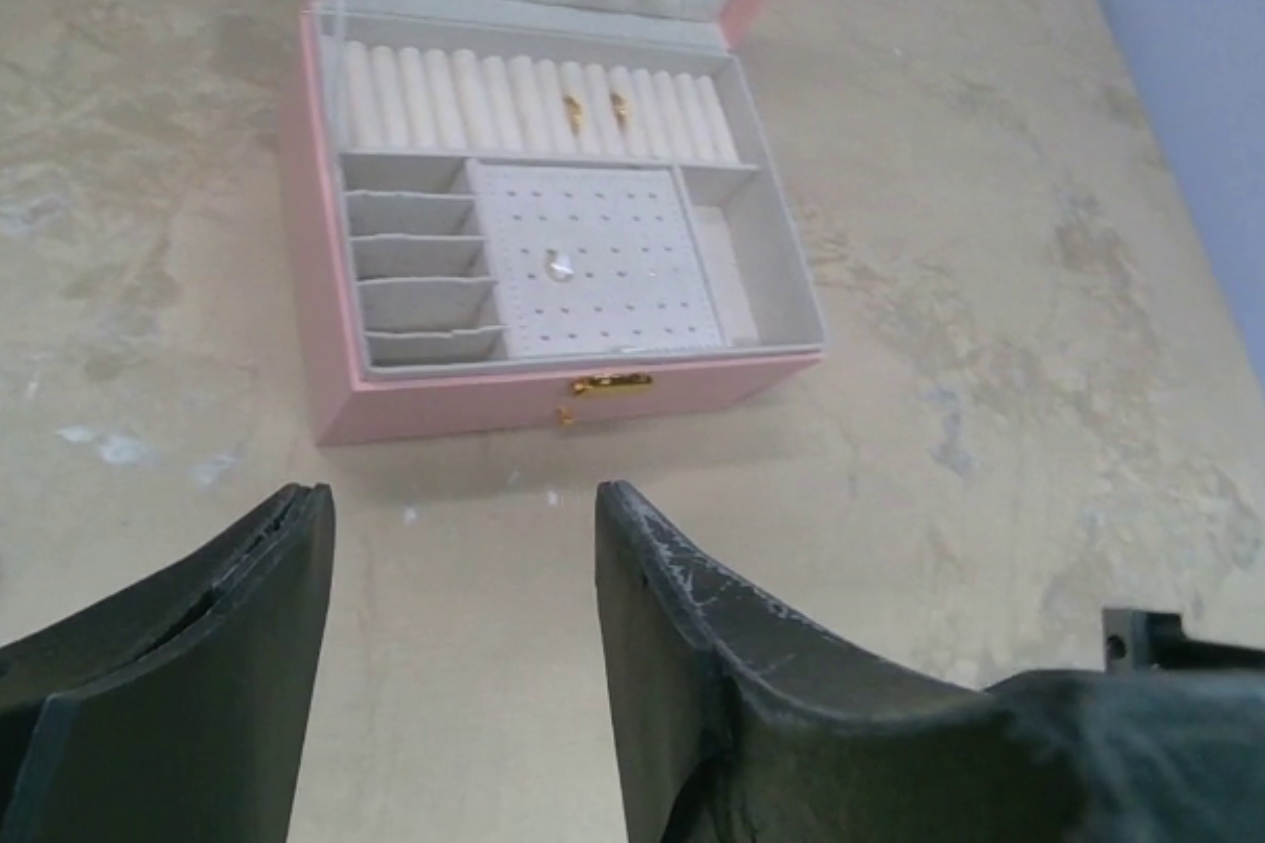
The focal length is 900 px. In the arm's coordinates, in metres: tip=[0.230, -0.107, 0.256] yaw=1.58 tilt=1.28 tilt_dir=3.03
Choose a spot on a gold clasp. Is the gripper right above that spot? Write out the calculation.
Gold clasp: pixel (595, 384)
Going straight down, the gripper lands at: (254, 651)
Error right in the picture ≈ 0.119 m
Error up in the picture ≈ 0.104 m
Picture right, in the arm's axes = (cos(yaw), sin(yaw)) = (cos(1.58), sin(1.58)) = (-0.009, 1.000)
Picture up, in the arm's axes = (-sin(yaw), cos(yaw)) = (-1.000, -0.009)
Move = error right × picture right + error up × picture up = 0.119 × (-0.009, 1.000) + 0.104 × (-1.000, -0.009) = (-0.105, 0.118) m
Target = tip + move = (0.230, -0.107) + (-0.105, 0.118) = (0.125, 0.011) m
Distance to move = √((-0.105)² + 0.118²) = 0.158 m
Lined up (within 0.02 m)? 0.158 ≥ 0.02, so no
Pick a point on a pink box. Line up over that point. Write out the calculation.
Pink box: pixel (552, 270)
Going straight down, the gripper lands at: (254, 651)
Error right in the picture ≈ 0.097 m
Error up in the picture ≈ 0.152 m
Picture right, in the arm's axes = (cos(yaw), sin(yaw)) = (cos(1.58), sin(1.58)) = (-0.009, 1.000)
Picture up, in the arm's axes = (-sin(yaw), cos(yaw)) = (-1.000, -0.009)
Move = error right × picture right + error up × picture up = 0.097 × (-0.009, 1.000) + 0.152 × (-1.000, -0.009) = (-0.153, 0.096) m
Target = tip + move = (0.230, -0.107) + (-0.153, 0.096) = (0.077, -0.011) m
Distance to move = √((-0.153)² + 0.096²) = 0.181 m
Already lined up (within 0.02 m)? 0.181 ≥ 0.02, so no
